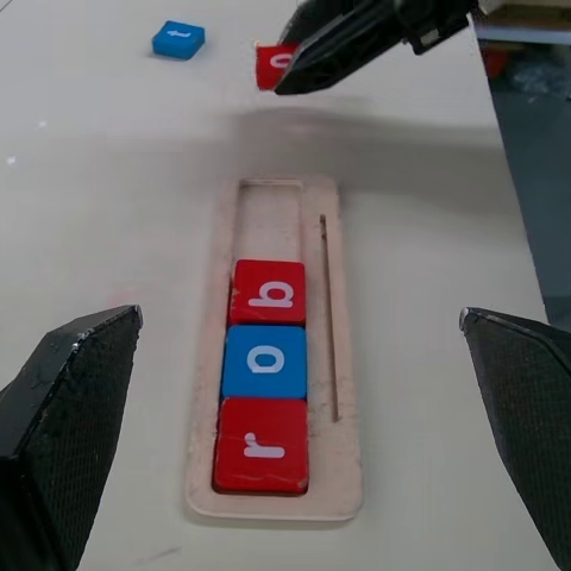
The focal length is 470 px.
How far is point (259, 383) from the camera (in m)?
0.171
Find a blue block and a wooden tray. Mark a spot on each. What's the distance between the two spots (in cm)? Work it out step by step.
Blue block: at (265, 356), depth ~ 17.9 cm
Wooden tray: at (276, 217), depth ~ 23.2 cm
Difference in the image plane ~ 6.1 cm
Depth difference = 23.2 - 17.9 = 5.3 cm
Total distance = sqrt(difference in the image plane**2 + depth difference**2) = sqrt(6.1**2 + 5.3**2) = 8.1 cm
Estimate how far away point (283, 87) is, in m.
0.255
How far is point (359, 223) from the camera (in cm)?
23.4
